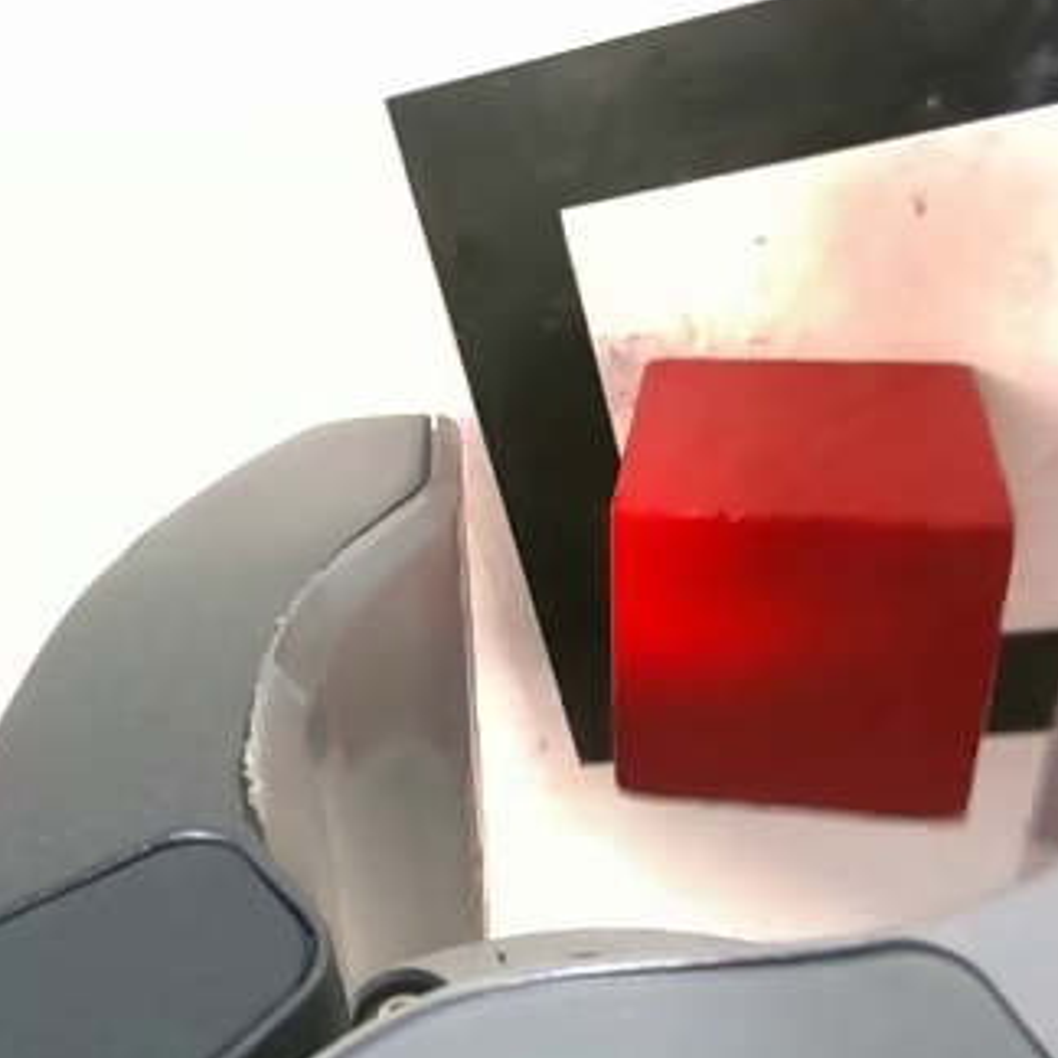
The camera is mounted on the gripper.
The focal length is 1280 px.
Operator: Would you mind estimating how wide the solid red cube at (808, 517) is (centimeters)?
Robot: 3.9 cm.
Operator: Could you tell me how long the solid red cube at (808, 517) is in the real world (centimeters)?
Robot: 5.4 cm.
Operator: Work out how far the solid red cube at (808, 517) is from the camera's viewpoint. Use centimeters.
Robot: 12.8 cm.
